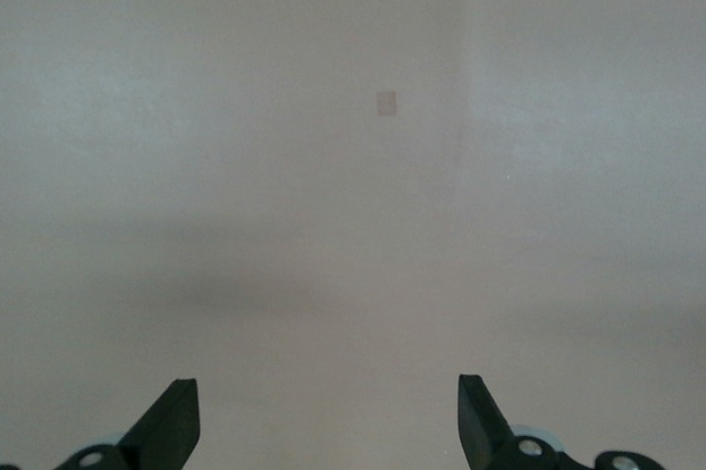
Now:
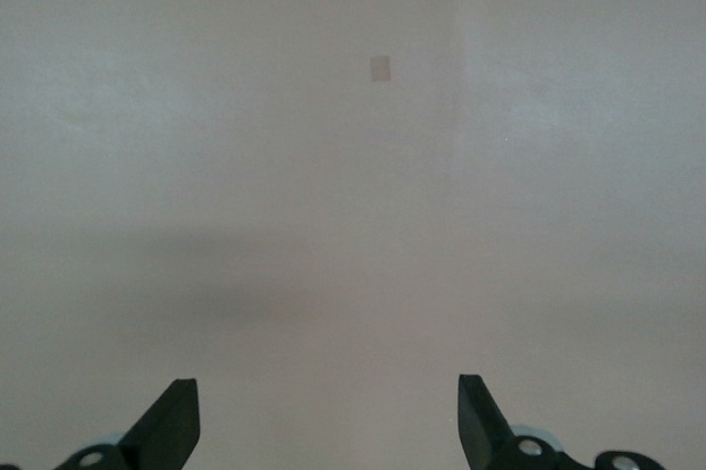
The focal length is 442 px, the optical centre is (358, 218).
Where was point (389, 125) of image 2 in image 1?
[394, 159]
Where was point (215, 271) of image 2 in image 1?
[215, 298]
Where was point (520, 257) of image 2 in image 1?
[519, 292]
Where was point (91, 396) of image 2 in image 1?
[86, 419]
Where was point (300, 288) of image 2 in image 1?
[300, 317]
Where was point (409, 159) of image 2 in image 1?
[412, 193]
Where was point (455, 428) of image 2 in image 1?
[450, 459]
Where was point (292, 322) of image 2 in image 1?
[291, 351]
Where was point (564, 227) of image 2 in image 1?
[563, 264]
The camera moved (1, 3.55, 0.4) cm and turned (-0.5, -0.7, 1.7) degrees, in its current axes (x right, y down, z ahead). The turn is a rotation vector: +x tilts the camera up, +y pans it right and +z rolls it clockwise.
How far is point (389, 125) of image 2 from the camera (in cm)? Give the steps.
Same point in image 1: (394, 159)
Lens distortion: small
Without the rotation = (394, 159) rotated by (0.5, 0.7, -1.7) degrees = (398, 154)
Disparity in y = 154 - 125 = 29 px
Pixels from centre = 154 - 218 = -64 px
Depth = (focal length * move down - pixels from centre * move ahead) / disparity = (442 * 3.55 - (-64) * 0.4) / 29 = (1569.1 - (-25.6)) / 29 = 1594.7 / 29 = 55.0 cm
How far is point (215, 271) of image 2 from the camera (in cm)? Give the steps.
Same point in image 1: (215, 298)
Lens distortion: small
Without the rotation = (215, 298) rotated by (0.5, 0.7, -1.7) degrees = (224, 298)
Disparity in y = 298 - 271 = 27 px
Pixels from centre = 298 - 218 = 80 px
Depth = (focal length * move down - pixels from centre * move ahead) / disparity = (442 * 3.55 - 80 * 0.4) / 27 = (1569.1 - 32) / 27 = 1537.1 / 27 = 56.9 cm
